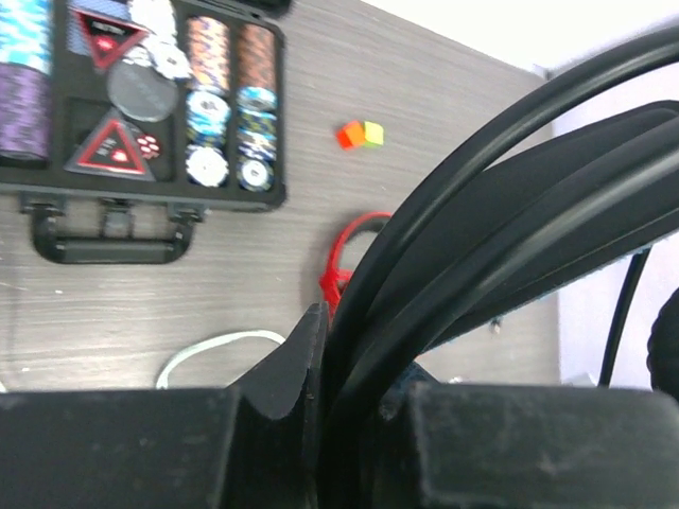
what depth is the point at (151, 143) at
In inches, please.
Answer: 17
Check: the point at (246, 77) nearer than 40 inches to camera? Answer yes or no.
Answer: yes
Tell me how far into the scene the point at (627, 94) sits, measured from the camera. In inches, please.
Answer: 32
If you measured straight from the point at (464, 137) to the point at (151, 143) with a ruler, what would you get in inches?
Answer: 20
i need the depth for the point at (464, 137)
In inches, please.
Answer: 30
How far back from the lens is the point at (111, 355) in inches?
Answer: 18
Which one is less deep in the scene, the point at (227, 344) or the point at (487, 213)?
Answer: point at (487, 213)
